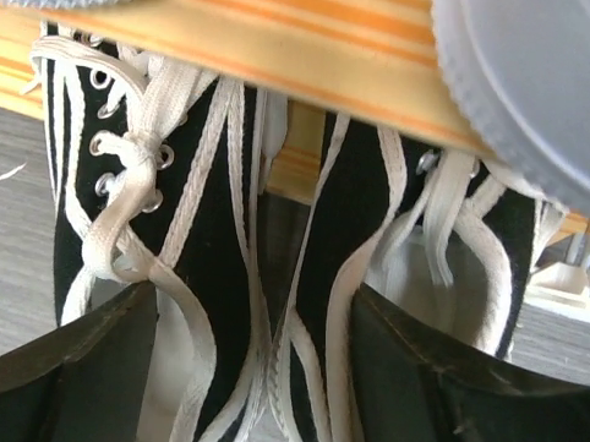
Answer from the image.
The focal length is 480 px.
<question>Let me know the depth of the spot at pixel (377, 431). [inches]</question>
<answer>4.4 in</answer>
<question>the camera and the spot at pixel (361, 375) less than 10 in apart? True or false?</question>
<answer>true</answer>
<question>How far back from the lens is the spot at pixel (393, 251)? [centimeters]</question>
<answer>14.7 cm</answer>
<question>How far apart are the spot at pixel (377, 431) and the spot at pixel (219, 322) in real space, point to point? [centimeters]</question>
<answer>5.9 cm</answer>
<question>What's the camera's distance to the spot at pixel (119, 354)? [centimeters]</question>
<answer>10.7 cm</answer>
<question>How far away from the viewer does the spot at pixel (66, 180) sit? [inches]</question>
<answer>6.0 in</answer>
